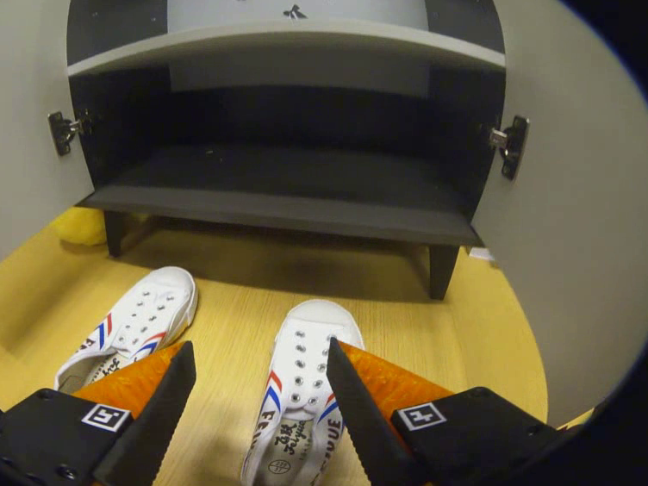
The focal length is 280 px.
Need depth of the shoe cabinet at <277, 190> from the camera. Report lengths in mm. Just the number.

289

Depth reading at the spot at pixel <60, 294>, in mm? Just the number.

242

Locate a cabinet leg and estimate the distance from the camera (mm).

<115, 235>, 307 mm

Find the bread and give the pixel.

Can't see any bread.

